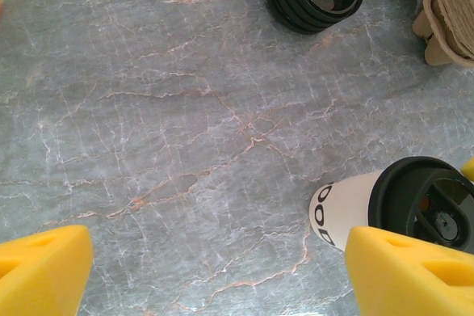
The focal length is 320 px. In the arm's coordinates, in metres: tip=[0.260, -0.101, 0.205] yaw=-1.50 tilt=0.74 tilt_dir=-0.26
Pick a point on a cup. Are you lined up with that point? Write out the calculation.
Cup: at (421, 199)
Going straight down, the gripper lands at: (156, 214)
Gap right in the image ≈ 0.159 m
Gap up in the image ≈ 0.011 m
Image right, in the arm's axes = (cos(yaw), sin(yaw)) = (cos(-1.50), sin(-1.50)) = (0.071, -0.997)
Image up, in the arm's axes = (-sin(yaw), cos(yaw)) = (0.997, 0.071)
Move = gap right · image right + gap up · image up = 0.159 · (0.071, -0.997) + 0.011 · (0.997, 0.071) = (0.022, -0.158) m
Goal = tip + move = (0.260, -0.101) + (0.022, -0.158) = (0.282, -0.259) m
Distance to move = √(0.022² + (-0.158)²) = 0.160 m
Lined up (within 0.02 m)? 0.160 ≥ 0.02, so no
